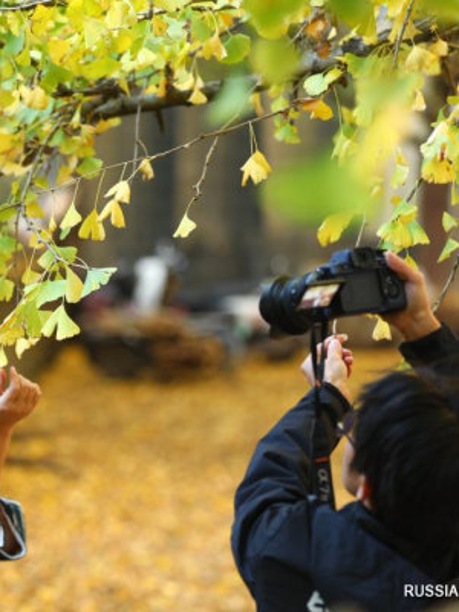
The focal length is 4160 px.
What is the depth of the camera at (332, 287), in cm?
614.3
